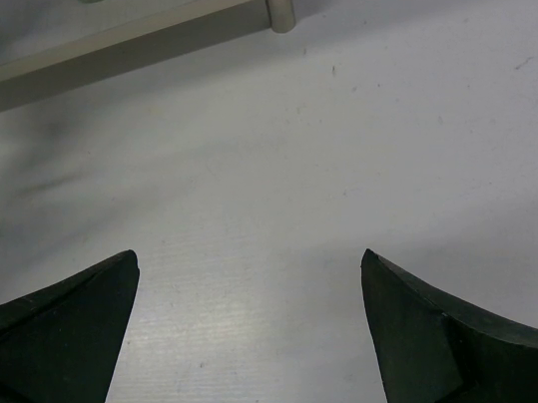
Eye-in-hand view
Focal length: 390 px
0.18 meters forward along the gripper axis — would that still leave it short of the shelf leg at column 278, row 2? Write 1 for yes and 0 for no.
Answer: 1
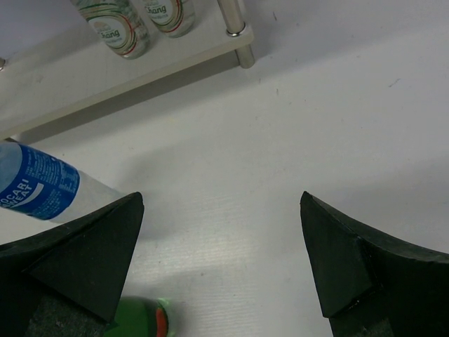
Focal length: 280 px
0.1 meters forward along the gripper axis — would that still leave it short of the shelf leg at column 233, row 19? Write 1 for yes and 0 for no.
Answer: 1
